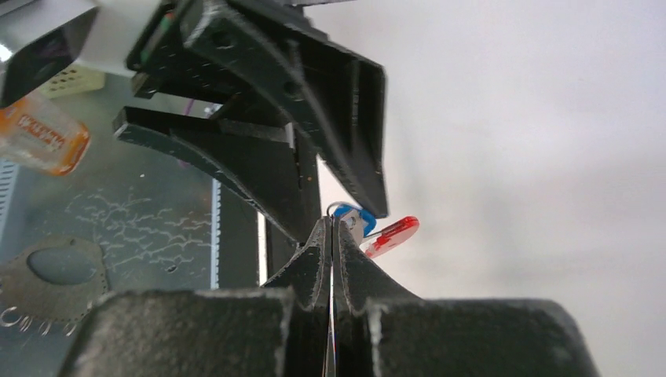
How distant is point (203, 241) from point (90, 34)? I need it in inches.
16 inches

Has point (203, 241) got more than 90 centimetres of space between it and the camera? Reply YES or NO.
NO

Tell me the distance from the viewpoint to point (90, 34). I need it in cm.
13 centimetres

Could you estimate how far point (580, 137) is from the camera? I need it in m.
0.52 metres

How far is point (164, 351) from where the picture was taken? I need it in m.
0.03 metres

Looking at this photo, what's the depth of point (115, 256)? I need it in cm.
49 centimetres

